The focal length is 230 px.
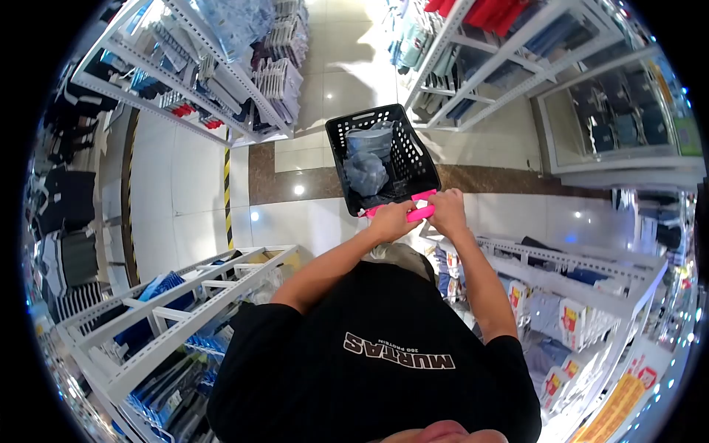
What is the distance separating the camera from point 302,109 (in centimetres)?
138.0

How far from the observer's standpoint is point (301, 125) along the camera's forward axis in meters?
1.415

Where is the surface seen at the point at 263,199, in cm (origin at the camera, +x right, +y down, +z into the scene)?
(-76.6, -27.1, 149.8)

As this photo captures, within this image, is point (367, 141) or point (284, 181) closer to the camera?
point (367, 141)

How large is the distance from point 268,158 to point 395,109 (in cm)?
101.5

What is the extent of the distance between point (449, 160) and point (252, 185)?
1497 mm

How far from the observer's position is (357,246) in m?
0.454

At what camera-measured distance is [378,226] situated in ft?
1.579

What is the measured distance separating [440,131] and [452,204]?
50.71 inches

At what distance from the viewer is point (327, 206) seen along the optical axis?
4.885ft

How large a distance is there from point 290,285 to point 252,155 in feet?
4.988

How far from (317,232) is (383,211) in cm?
111.1

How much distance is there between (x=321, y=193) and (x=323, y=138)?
1.311 feet

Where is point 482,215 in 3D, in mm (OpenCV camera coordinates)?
(906, -168, 1654)

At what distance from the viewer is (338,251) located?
17.21 inches

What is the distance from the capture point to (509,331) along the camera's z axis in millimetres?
355

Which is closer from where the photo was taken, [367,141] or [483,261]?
[483,261]

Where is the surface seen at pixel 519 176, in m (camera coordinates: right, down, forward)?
(1.370, -0.544, 1.679)

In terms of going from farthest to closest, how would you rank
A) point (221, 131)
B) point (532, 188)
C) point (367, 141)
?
point (532, 188)
point (221, 131)
point (367, 141)

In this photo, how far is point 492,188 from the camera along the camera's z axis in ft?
5.415

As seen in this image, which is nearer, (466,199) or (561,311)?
(561,311)

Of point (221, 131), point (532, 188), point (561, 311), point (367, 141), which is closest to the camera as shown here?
point (561, 311)

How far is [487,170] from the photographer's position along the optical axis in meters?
1.593
